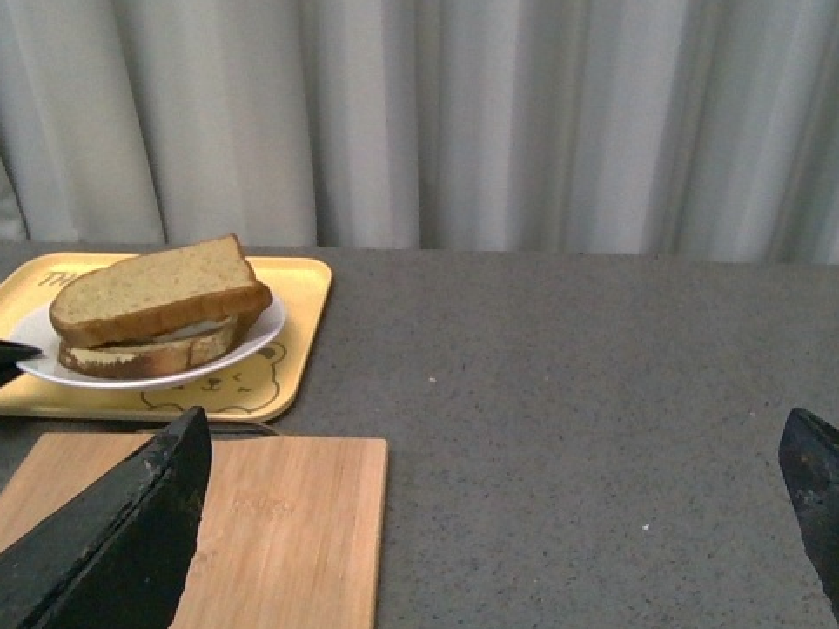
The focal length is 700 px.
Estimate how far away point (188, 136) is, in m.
0.688
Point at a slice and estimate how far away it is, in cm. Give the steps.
Location: (141, 297)
Edges: (49, 317), (255, 274)
Size in the image = √((255 - 49)² + (317 - 274)²) = 210 px
Actual size ≈ 14.5 cm
Distance = focal length × actual size / size in the image = 700 × 14.5 / 210 = 48.3 cm
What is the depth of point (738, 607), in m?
0.378
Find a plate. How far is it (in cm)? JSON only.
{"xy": [33, 330], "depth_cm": 55.0}
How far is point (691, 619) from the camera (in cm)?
37.3
